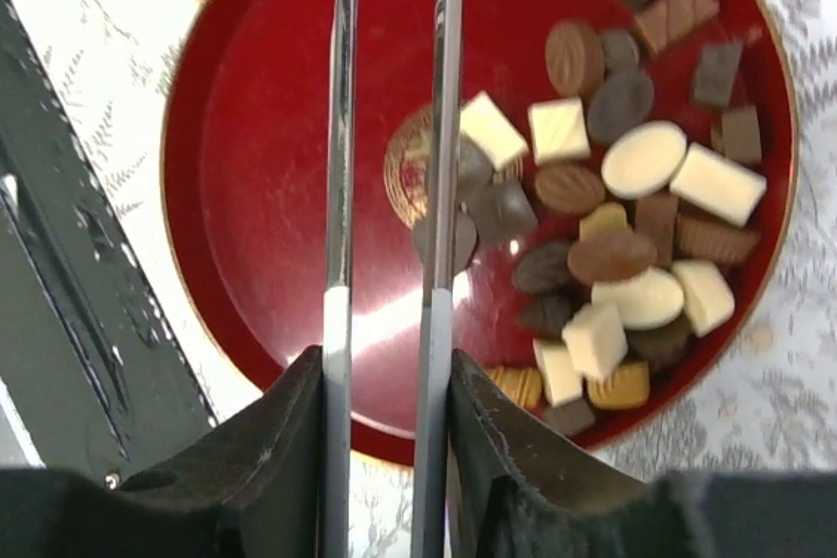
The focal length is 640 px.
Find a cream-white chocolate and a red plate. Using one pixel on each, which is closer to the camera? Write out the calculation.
Cream-white chocolate: at (723, 187), depth ≈ 28.4 cm
Red plate: at (247, 113), depth ≈ 34.8 cm
Compare the depths: 28.4 < 34.8
Answer: cream-white chocolate
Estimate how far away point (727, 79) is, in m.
0.272
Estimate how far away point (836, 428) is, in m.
0.300
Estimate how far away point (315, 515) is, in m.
0.112
